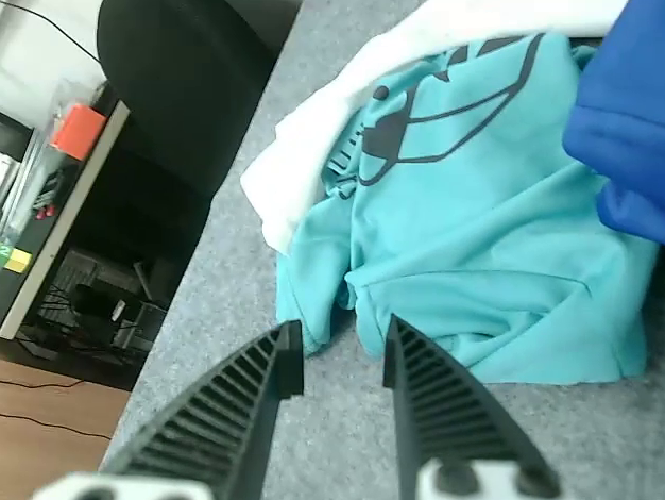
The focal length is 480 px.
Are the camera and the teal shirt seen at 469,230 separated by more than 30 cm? No
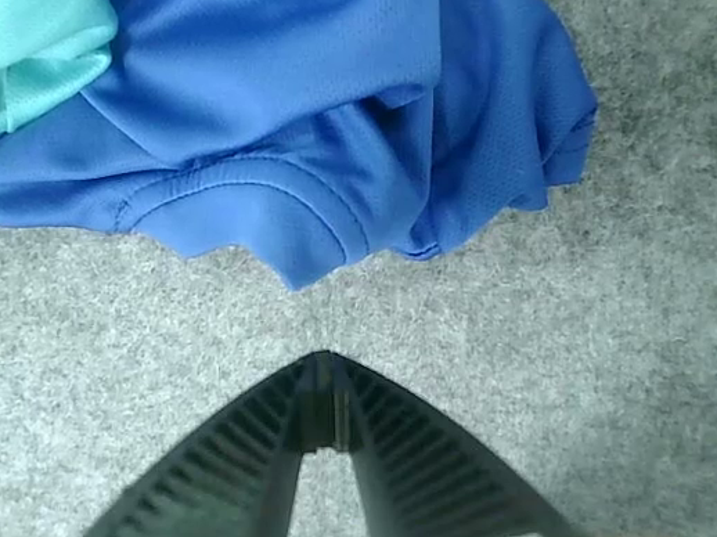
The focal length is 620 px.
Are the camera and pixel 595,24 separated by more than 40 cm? No
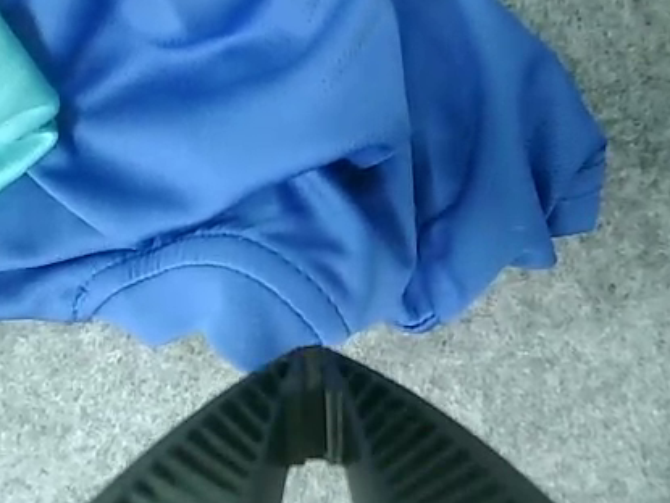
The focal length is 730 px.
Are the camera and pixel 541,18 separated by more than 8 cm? Yes
